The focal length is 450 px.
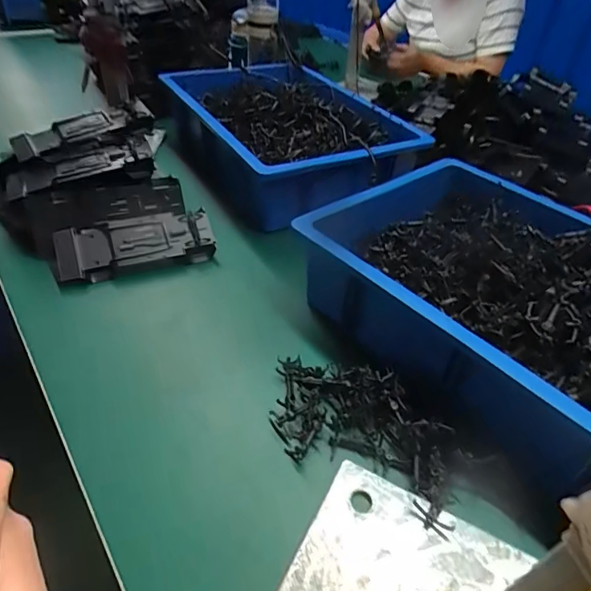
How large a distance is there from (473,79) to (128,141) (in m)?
0.645

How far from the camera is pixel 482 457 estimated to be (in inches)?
15.07

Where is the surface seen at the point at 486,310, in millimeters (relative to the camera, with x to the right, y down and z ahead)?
(193, 15, 453)

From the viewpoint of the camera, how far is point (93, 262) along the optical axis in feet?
1.875

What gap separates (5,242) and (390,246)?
523mm

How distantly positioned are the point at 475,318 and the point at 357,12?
3.280ft

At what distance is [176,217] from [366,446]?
393 mm

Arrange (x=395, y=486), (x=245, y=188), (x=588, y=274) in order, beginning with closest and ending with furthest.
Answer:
(x=395, y=486) → (x=588, y=274) → (x=245, y=188)

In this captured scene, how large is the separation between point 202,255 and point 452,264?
12.78 inches

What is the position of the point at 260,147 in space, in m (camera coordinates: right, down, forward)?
(-0.062, -0.261, 0.790)

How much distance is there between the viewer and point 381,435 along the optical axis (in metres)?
0.419

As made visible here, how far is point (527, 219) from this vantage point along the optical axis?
566mm

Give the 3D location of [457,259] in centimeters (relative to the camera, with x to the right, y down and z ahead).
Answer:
(17.8, -3.9, 49.4)

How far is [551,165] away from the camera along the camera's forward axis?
0.778m

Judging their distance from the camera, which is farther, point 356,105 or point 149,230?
point 356,105

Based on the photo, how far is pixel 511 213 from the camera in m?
0.575

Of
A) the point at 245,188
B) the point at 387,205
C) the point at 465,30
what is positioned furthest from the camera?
the point at 465,30

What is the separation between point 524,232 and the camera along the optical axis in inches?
21.76

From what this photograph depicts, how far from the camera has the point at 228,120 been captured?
827 mm

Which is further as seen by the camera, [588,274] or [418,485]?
[588,274]

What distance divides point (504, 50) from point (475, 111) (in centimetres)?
66.0

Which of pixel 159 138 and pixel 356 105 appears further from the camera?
pixel 159 138

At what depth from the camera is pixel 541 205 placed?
1.839 feet
